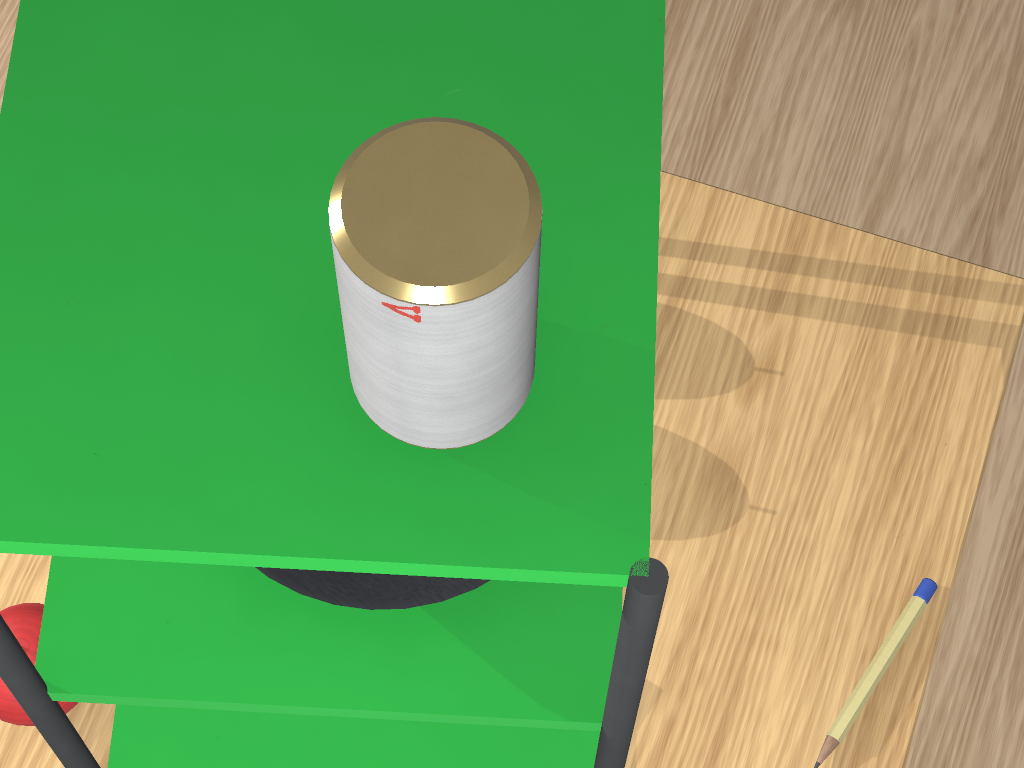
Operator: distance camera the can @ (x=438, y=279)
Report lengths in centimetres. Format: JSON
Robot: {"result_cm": 65}
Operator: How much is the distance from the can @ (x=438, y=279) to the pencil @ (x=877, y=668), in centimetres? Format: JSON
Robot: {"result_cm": 74}
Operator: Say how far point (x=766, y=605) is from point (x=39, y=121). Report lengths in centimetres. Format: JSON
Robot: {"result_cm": 68}
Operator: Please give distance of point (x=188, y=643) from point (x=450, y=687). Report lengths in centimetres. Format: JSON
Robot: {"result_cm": 11}
